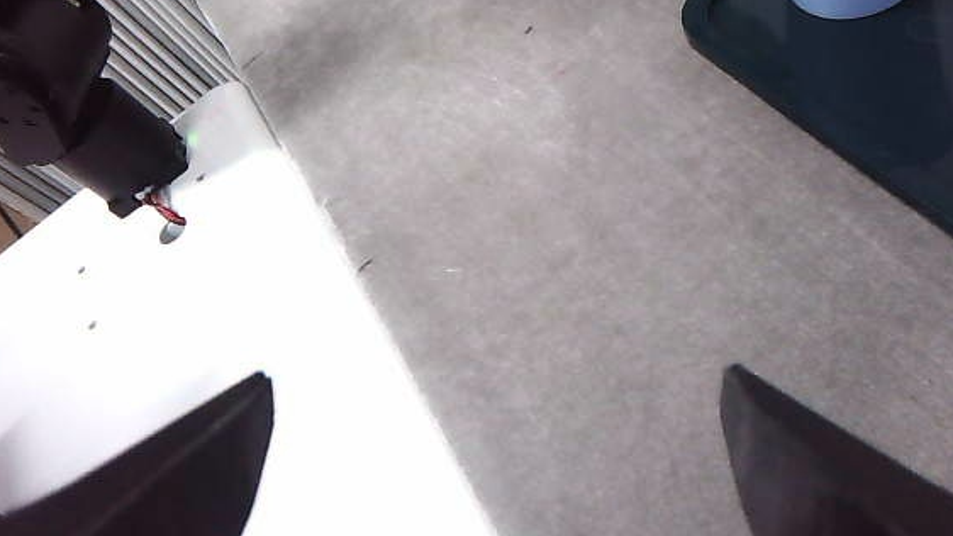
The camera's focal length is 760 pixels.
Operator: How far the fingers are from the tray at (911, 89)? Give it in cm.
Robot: 25.4
